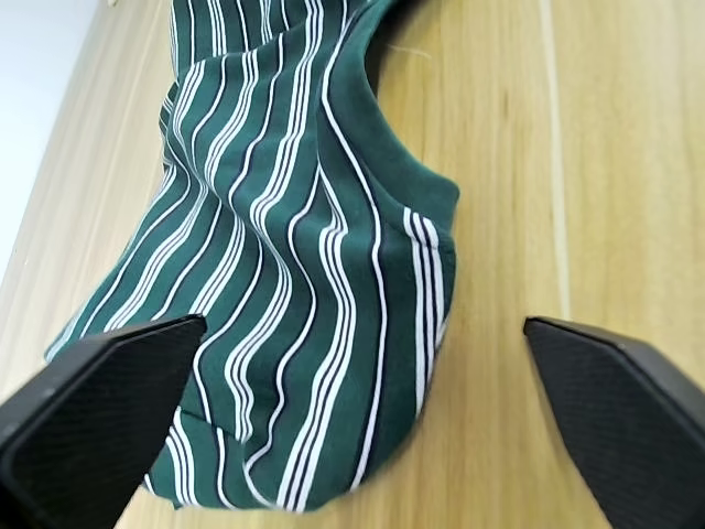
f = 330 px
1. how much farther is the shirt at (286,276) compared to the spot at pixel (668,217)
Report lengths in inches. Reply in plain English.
Depth difference is 2.3 inches.
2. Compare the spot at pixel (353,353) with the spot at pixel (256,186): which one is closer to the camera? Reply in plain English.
Pretty sure it's the spot at pixel (353,353).
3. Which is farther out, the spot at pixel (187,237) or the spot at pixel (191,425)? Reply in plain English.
That would be the spot at pixel (187,237).
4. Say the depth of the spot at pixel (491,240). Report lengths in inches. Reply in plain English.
4.2 inches or so.
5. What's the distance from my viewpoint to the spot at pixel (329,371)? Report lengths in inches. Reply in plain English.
About 4.7 inches.
